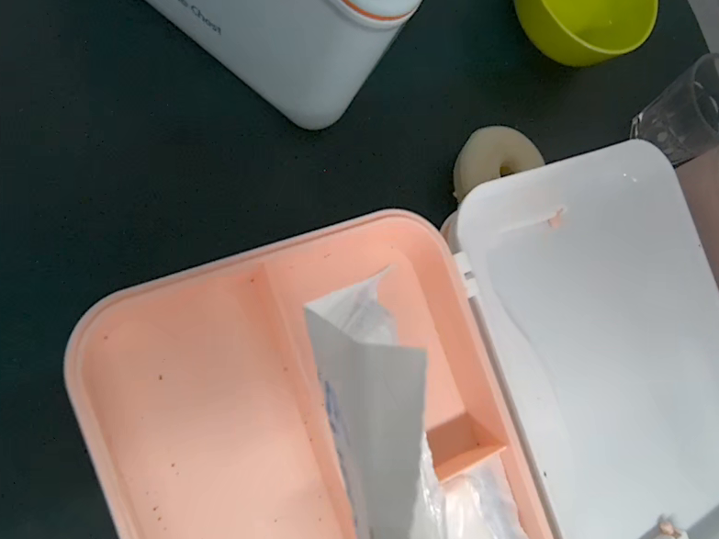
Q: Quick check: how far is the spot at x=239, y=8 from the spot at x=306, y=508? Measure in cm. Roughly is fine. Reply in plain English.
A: The spot at x=306, y=508 lies at a distance from the spot at x=239, y=8 of about 24 cm.
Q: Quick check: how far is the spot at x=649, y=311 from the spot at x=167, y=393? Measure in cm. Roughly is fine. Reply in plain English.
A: The spot at x=167, y=393 lies at a distance from the spot at x=649, y=311 of about 26 cm.
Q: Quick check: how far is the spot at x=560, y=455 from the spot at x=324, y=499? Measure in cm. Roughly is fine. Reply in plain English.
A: The spot at x=324, y=499 lies at a distance from the spot at x=560, y=455 of about 12 cm.
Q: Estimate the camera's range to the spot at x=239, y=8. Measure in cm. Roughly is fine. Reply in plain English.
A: Relative to the camera, the spot at x=239, y=8 sits at a depth of 34 cm.
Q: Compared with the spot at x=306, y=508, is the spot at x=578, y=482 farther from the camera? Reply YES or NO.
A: YES
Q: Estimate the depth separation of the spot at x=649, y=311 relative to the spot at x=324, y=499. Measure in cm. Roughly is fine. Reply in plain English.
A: Behind the spot at x=324, y=499, at a greater camera distance, sits the spot at x=649, y=311, by 9 cm.
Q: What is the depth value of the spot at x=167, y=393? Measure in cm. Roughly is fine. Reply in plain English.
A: The range from the camera to the spot at x=167, y=393 is 25 cm.
